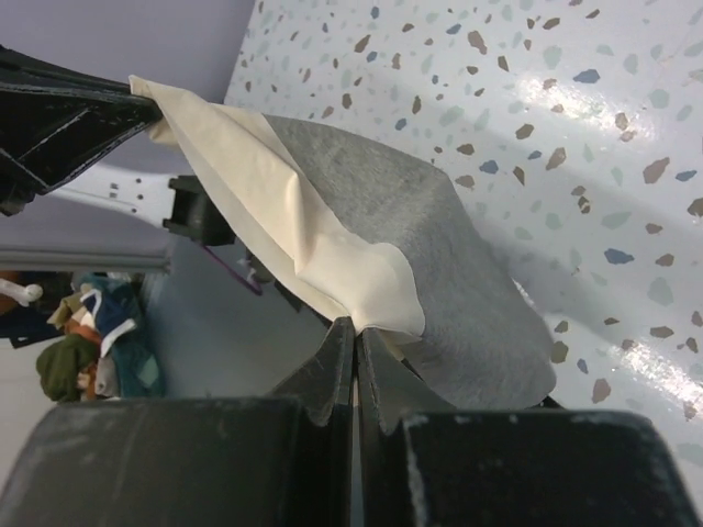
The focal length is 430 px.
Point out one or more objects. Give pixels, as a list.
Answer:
- underwear (363, 236)

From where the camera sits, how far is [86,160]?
0.257 metres

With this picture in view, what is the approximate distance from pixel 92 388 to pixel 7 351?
4.444 ft

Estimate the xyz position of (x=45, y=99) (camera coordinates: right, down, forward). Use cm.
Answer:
(-16.8, -9.1, 22.8)

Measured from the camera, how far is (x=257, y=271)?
631 millimetres

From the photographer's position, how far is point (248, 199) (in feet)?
0.738

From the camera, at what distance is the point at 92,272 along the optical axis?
900 mm

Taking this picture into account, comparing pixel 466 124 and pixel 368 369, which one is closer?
pixel 368 369

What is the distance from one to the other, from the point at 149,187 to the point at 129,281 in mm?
540

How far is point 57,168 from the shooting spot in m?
0.253

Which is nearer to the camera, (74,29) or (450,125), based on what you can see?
(450,125)

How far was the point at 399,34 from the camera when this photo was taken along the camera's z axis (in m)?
0.473

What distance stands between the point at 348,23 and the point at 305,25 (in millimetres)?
89

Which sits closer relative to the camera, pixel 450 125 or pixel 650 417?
pixel 650 417

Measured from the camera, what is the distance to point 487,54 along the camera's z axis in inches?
15.78

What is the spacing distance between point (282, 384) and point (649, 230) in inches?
12.78

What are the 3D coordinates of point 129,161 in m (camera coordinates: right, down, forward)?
(-0.391, -0.183, 0.725)

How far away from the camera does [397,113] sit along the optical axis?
1.552 ft
